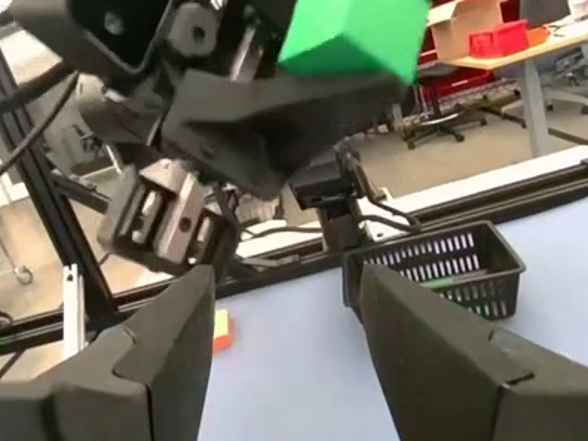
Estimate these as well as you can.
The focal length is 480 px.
end effector to the small green block at pixel [360, 18] axial:
4.2 centimetres
left-right and up-down from the gripper axis to the small green block at pixel [360, 18]:
2.1 centimetres right, then 5.6 centimetres up
